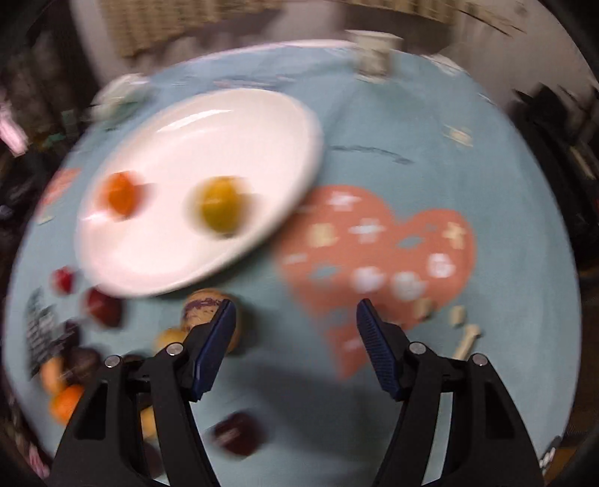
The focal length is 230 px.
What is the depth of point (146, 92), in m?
0.328
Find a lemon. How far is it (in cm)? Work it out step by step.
Position in the image: (221, 196)
Endpoints: (198, 205), (242, 205)
Size in the image = 242 - 198 = 44 px
True size ≈ 2.8 cm
Distance = focal length × true size / size in the image = 230 × 2.8 / 44 = 14.6 cm
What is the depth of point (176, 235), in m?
0.168
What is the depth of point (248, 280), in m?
0.150
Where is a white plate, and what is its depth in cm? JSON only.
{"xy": [262, 137], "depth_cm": 20.4}
